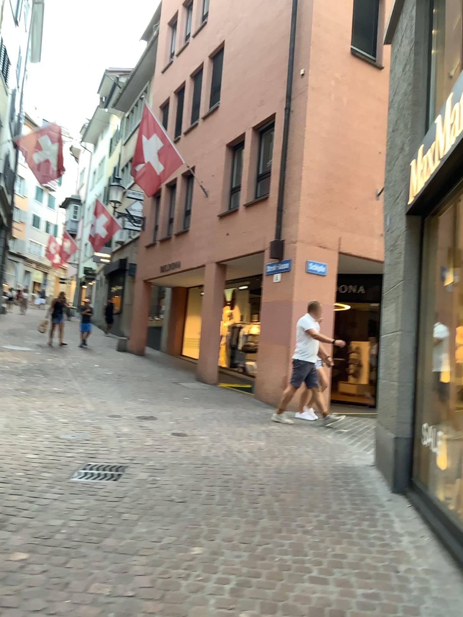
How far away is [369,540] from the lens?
316cm

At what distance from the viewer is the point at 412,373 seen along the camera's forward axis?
442 cm

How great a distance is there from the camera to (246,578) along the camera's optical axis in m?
2.60

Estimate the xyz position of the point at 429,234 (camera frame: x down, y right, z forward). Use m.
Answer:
(-0.59, 1.74, 4.50)

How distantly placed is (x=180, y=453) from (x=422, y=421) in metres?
2.19

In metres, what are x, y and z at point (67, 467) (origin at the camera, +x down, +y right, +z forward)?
(1.36, -1.34, 4.22)

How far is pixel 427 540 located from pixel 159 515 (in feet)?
5.54

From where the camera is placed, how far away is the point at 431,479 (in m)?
3.97

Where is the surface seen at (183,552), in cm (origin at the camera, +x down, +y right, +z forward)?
(139, -26, 285)

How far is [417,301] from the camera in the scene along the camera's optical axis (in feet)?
14.5

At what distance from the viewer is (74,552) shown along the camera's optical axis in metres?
2.78

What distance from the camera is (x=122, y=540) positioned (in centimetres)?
295

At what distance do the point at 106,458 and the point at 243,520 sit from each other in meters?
1.69

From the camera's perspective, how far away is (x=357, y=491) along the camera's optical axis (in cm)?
413

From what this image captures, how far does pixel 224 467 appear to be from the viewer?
4520 mm
